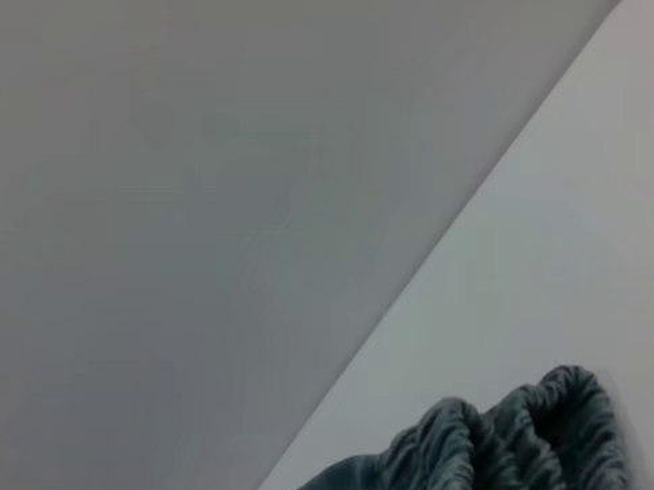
> which of the surface at 158,87 and the surface at 251,376 does the camera see from farther away
Tell me briefly.
Farther: the surface at 251,376
> What is the true 3D distance from the surface at 315,380 to the surface at 373,243? Tell me briefly.
Roughly 9 centimeters.
> From this vantage point, how far off is the surface at 315,380? Tell me briefly.
It's 50 centimeters away.
> Which sits further from the lens, the surface at 565,398 or the surface at 373,243? Tell me briefly.
The surface at 373,243 sits farther back.
> Give me the depth of the surface at 84,397. Tell me briefly.
I'd estimate 46 centimeters.
> Find the real distance, not the image one, between the surface at 84,397 and the surface at 565,398. Tell me briefly.
That's roughly 27 centimeters.
> Camera-to-surface at 253,8 range? Tell me briefly.
Around 41 centimeters.
